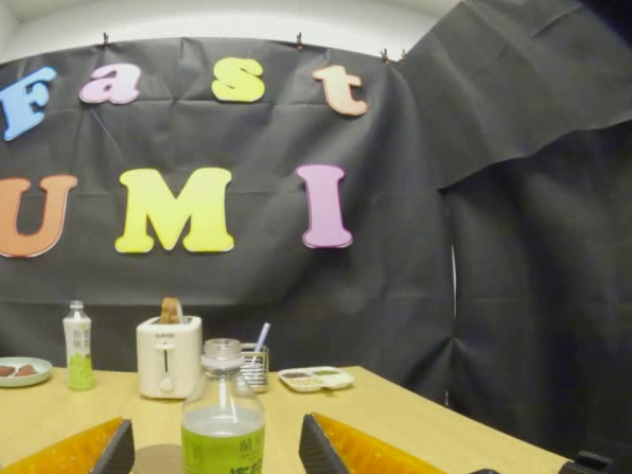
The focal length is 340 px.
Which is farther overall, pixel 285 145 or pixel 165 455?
pixel 285 145

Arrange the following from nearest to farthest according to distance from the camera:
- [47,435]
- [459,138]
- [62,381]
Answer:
[47,435] → [62,381] → [459,138]

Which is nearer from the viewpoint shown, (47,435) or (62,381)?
(47,435)

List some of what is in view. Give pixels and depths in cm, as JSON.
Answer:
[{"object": "plate", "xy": [13, 371], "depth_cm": 44.9}, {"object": "round brown coaster", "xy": [158, 461], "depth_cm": 28.2}, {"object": "toaster", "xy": [168, 355], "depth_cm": 53.0}, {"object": "bottle", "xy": [223, 459], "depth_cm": 15.7}]

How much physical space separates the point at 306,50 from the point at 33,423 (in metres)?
1.530

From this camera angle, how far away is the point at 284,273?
905 millimetres

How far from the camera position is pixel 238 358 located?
19.9cm

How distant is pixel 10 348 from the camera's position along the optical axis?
60.7cm

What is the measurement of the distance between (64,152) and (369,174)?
939 mm

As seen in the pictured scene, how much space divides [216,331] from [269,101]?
0.840 meters

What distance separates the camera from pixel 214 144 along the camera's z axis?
37.41 inches

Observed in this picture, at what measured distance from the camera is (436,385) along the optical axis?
2.998 feet

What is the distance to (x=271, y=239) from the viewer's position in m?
0.914

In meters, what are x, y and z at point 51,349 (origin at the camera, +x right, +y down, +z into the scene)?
(-0.691, 0.332, 0.659)

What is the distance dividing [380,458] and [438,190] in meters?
1.099

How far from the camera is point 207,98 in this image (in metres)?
0.981

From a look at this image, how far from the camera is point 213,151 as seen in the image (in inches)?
37.19

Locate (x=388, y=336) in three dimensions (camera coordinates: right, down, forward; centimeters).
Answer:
(21.9, 31.1, 92.3)
